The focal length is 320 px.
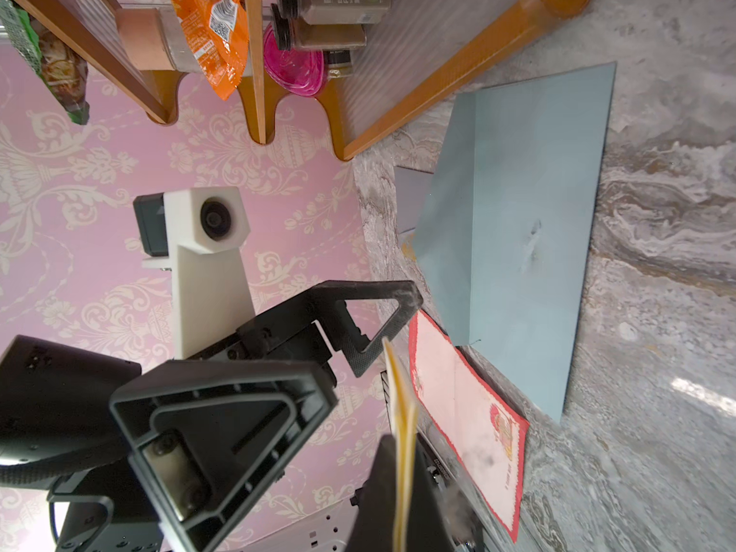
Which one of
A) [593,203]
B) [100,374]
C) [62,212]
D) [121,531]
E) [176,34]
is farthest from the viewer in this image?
[62,212]

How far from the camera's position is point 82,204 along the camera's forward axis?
0.60 meters

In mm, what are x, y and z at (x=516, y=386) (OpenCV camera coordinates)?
(136, 94, 285)

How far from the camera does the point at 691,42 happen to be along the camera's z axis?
0.12m

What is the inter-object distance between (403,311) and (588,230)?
4.68 inches

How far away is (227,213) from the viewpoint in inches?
7.38

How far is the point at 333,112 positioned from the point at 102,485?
21.41 inches

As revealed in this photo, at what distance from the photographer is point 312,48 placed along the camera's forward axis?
39.3cm

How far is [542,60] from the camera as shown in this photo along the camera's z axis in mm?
186

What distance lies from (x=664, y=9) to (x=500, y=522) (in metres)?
0.45

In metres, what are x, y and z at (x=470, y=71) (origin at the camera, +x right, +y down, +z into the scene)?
(0.072, -0.133, 0.218)

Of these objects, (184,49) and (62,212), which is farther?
(62,212)

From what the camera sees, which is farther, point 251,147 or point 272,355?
point 251,147

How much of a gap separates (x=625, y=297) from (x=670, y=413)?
60 mm

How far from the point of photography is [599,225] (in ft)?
0.57

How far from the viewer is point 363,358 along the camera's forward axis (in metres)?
0.22

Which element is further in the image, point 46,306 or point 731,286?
point 46,306

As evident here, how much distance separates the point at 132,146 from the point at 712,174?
76.2 centimetres

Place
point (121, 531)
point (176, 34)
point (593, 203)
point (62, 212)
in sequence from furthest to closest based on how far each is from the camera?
1. point (62, 212)
2. point (176, 34)
3. point (121, 531)
4. point (593, 203)

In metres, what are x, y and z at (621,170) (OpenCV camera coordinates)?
(0.132, -0.051, 0.156)

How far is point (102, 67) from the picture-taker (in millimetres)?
319

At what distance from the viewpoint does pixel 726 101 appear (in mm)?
113

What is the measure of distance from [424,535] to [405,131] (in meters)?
0.39
